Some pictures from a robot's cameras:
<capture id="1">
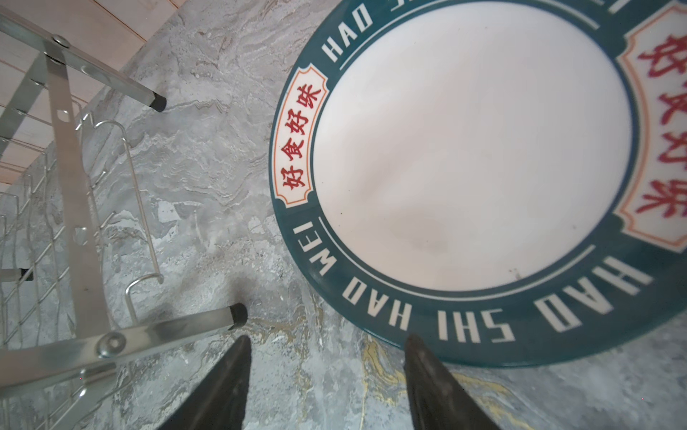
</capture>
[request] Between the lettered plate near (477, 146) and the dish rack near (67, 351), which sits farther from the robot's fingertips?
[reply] the lettered plate
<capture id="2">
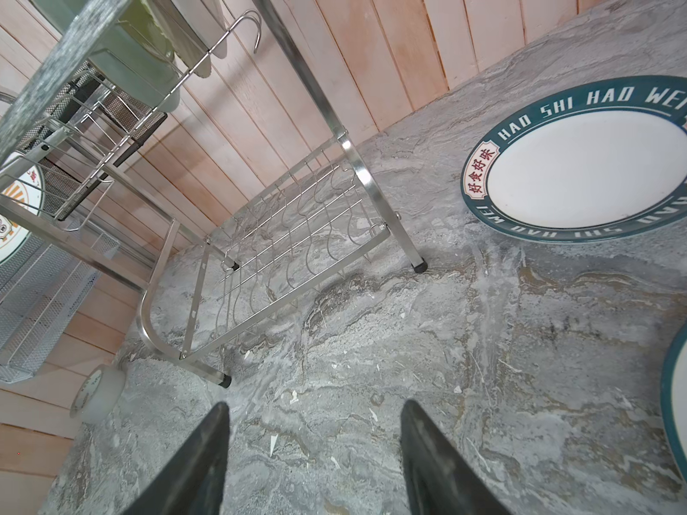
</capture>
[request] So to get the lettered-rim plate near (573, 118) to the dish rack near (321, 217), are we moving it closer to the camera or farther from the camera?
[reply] farther
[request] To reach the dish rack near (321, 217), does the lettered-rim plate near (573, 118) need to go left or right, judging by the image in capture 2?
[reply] left
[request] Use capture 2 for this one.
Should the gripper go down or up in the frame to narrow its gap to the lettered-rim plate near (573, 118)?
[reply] up
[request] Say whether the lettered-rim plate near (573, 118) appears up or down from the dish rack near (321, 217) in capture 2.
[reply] up
